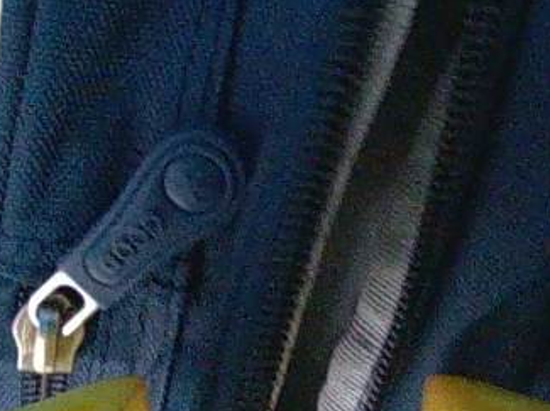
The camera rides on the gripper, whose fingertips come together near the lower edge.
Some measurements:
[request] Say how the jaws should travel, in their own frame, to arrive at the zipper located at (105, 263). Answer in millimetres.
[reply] 25 millimetres to the left, 20 millimetres up, 7 millimetres forward
